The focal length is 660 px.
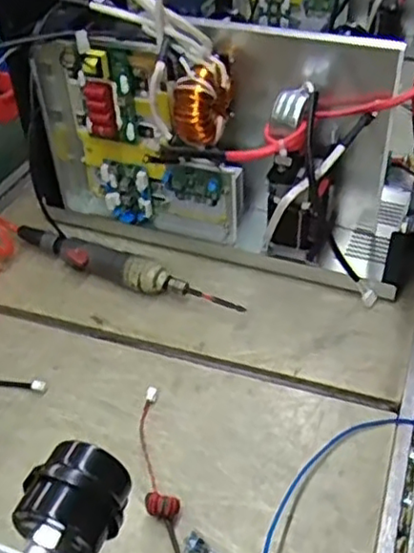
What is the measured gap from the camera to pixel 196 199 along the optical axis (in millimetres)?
845

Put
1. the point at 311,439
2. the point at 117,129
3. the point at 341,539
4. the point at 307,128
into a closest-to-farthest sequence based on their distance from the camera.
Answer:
the point at 341,539 → the point at 311,439 → the point at 307,128 → the point at 117,129

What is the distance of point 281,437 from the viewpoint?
0.639 metres

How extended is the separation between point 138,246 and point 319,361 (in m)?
0.297

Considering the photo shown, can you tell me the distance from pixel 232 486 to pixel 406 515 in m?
0.157

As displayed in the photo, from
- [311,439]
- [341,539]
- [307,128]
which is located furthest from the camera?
[307,128]

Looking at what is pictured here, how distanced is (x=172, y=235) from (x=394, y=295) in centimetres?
29.8

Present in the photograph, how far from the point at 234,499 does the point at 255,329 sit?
21.6 cm

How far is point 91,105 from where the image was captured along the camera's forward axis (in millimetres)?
781

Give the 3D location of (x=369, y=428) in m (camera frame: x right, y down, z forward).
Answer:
(0.160, 0.149, 0.641)

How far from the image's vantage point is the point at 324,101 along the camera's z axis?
2.546 feet

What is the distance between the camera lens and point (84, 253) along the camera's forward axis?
80.8 cm

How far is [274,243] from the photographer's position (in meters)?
0.816

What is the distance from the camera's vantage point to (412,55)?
4.181 feet

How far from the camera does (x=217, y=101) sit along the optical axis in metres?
0.761

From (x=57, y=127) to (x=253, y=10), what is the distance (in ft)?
2.153

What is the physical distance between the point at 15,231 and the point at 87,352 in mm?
219

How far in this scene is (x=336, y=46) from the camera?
0.743 metres

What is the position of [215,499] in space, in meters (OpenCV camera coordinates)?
(0.008, 0.201, 0.594)

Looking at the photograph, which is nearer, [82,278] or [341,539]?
[341,539]

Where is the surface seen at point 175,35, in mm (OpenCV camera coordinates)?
(-35, -266, 724)

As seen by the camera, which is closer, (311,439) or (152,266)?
(311,439)
